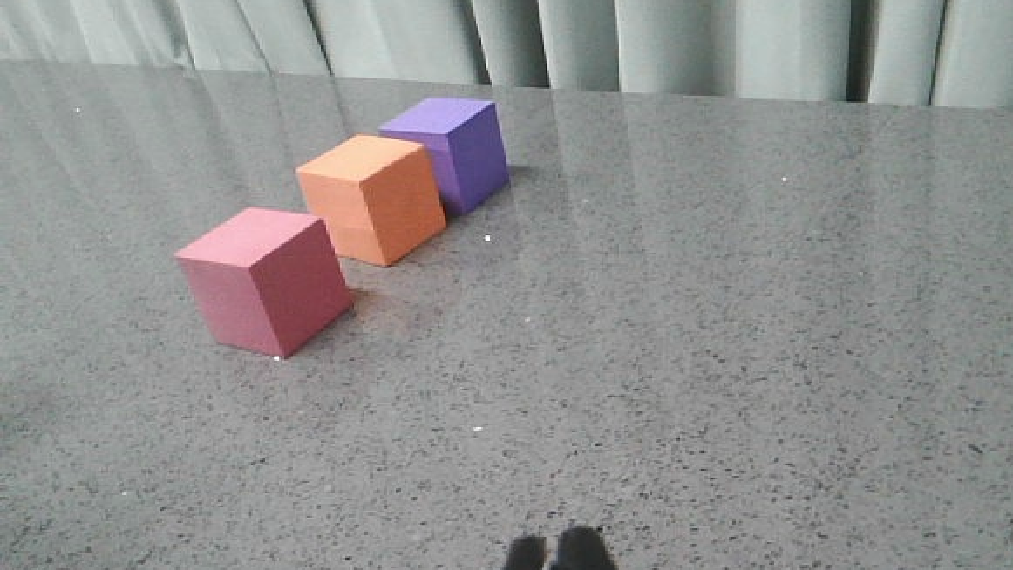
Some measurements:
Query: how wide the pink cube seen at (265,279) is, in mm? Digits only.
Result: 82
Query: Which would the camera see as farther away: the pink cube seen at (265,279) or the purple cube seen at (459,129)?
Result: purple cube
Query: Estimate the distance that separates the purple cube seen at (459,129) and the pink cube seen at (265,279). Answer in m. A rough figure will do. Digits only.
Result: 0.18
